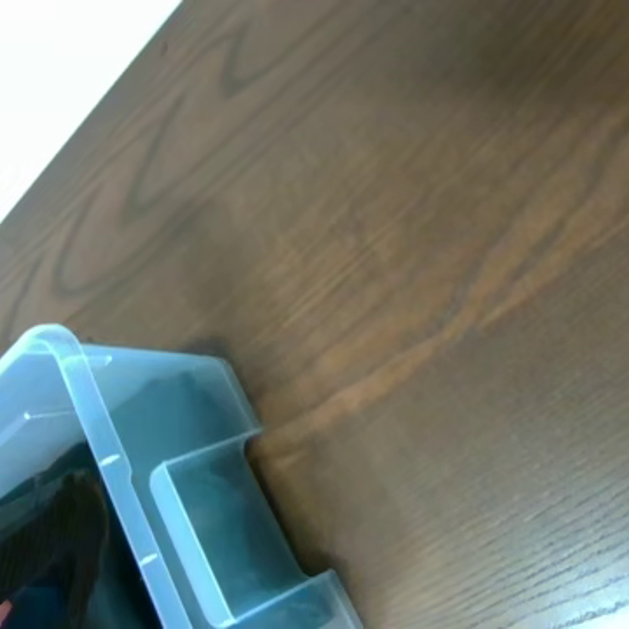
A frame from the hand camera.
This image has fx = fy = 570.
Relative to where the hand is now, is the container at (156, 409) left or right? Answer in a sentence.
Compared with the jaws, the container at (156, 409) is off to the left.

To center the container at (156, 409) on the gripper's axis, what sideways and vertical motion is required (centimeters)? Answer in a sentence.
To center the container at (156, 409) on the tool axis, the gripper moves 13.4 cm left and 11.6 cm down.

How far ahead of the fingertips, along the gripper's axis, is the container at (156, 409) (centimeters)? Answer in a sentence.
Along the gripper's pointing direction, the container at (156, 409) lies ahead of the fingertips by 20.1 cm.

